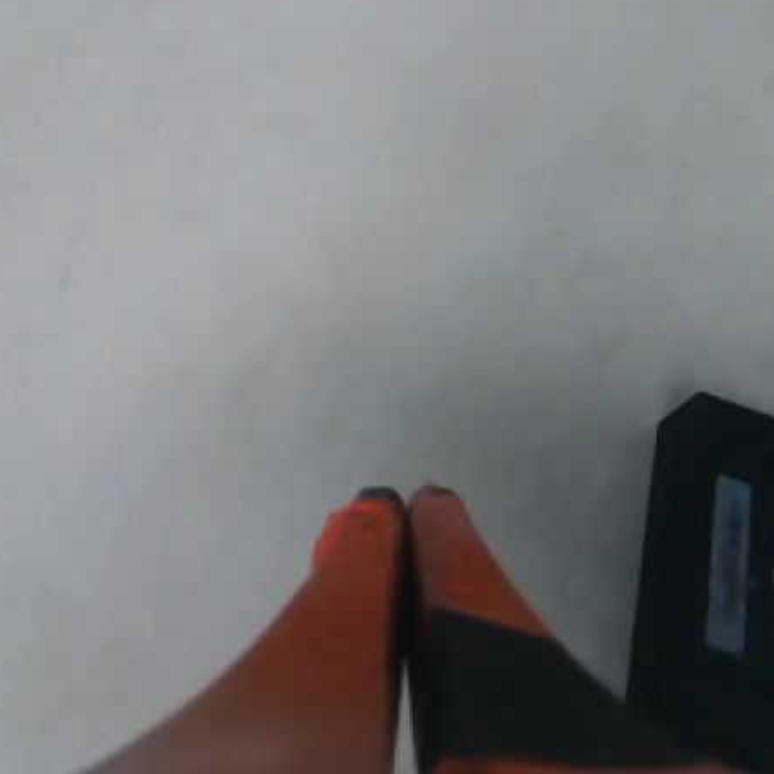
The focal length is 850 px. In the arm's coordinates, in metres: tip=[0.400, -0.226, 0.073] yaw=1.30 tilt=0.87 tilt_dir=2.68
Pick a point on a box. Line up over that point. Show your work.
Box: pixel (767, 588)
Where the gripper would land: (322, 635)
Gap right in the image ≈ 0.094 m
Gap up in the image ≈ 0.009 m
Image right, in the arm's axes = (cos(yaw), sin(yaw)) = (cos(1.30), sin(1.30)) = (0.267, 0.964)
Image up, in the arm's axes = (-sin(yaw), cos(yaw)) = (-0.964, 0.267)
Move = gap right × image right + gap up × image up = 0.094 × (0.267, 0.964) + 0.009 × (-0.964, 0.267) = (0.016, 0.093) m
New position = tip + move = (0.400, -0.226) + (0.016, 0.093) = (0.416, -0.133) m
Distance to move = √(0.016² + 0.093²) = 0.094 m
Lined up to begin with (within 0.02 m)? 0.094 ≥ 0.02, so no
